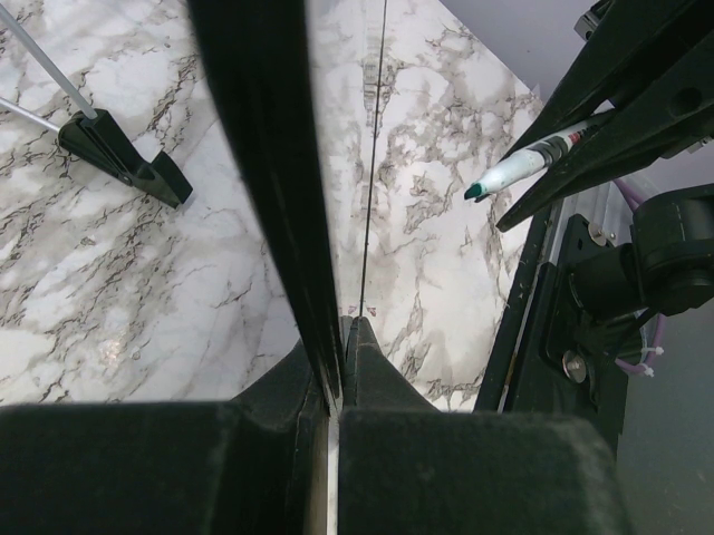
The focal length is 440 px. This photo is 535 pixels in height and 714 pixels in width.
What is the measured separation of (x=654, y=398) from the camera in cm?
44.6

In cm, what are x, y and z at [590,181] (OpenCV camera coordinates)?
(10.4, -4.1, 19.4)

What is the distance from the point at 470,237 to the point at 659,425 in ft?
0.903

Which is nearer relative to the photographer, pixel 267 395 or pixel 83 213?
pixel 267 395

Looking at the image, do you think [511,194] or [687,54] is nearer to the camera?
[687,54]

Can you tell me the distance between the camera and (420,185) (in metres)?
0.393

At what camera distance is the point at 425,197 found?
0.390m

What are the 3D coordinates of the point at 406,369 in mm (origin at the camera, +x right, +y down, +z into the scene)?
(34, 70, 315)

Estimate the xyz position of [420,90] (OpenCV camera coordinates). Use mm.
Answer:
(61, -186, 444)

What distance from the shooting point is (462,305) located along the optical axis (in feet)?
1.197

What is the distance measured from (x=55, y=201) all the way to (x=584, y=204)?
0.520 meters

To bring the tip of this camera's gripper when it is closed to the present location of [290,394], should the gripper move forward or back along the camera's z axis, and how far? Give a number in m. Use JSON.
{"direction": "back", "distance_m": 0.068}

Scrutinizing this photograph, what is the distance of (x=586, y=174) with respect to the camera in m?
0.190

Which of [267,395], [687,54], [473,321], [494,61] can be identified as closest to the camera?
[267,395]

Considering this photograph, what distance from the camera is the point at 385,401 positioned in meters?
0.077

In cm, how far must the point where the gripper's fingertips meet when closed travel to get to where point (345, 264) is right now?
17.5

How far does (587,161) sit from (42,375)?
264mm

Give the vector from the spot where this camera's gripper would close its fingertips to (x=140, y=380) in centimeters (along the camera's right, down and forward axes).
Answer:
(-11.1, 3.9, 8.2)

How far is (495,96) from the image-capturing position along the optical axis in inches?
20.22

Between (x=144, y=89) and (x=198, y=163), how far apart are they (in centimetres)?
6.3

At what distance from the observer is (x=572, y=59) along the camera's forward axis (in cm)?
56.9

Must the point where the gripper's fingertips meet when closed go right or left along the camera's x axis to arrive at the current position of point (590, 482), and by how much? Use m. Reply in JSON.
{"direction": "right", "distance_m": 0.022}

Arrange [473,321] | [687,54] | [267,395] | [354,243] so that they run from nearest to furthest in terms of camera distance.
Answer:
[267,395] → [687,54] → [354,243] → [473,321]

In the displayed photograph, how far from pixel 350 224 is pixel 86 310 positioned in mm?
185

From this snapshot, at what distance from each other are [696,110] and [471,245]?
0.847ft

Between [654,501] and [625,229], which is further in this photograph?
[625,229]

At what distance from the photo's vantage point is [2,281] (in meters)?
0.217
